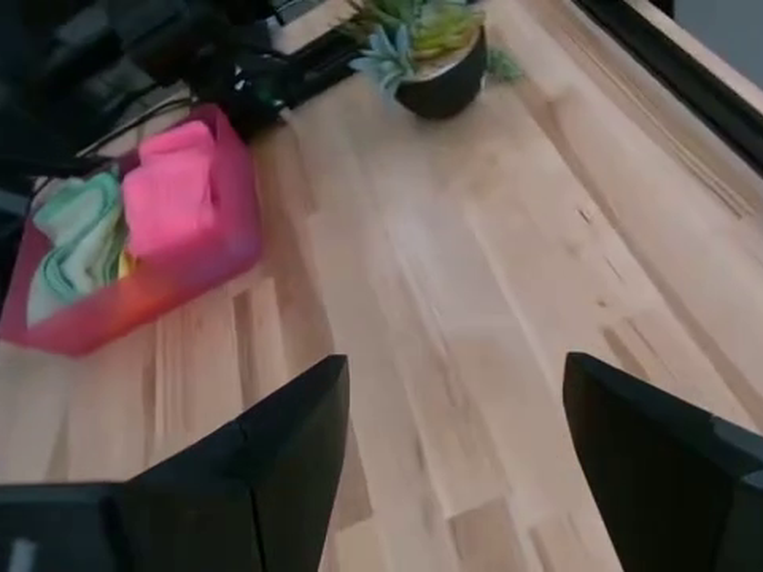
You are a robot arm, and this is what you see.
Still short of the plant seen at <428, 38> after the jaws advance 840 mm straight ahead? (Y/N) N
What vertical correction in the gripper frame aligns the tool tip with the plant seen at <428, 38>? up 100 mm
